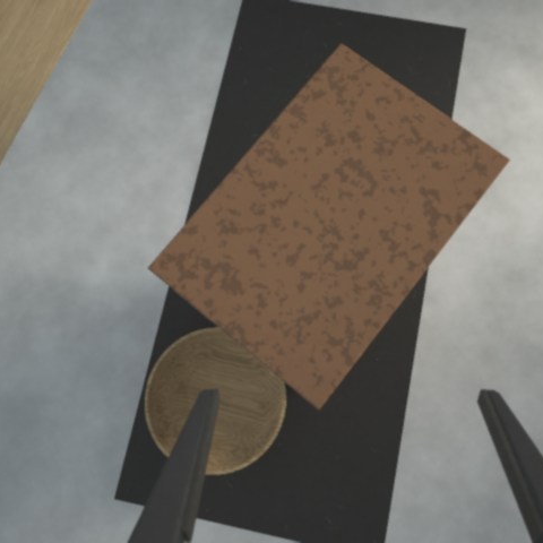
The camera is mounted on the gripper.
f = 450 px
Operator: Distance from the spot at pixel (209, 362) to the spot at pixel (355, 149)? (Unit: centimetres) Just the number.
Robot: 27
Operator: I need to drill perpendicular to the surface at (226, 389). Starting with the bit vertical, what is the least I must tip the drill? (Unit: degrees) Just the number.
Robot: 0
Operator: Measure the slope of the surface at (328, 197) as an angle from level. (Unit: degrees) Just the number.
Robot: 0
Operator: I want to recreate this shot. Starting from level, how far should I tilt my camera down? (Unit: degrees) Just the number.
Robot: 78
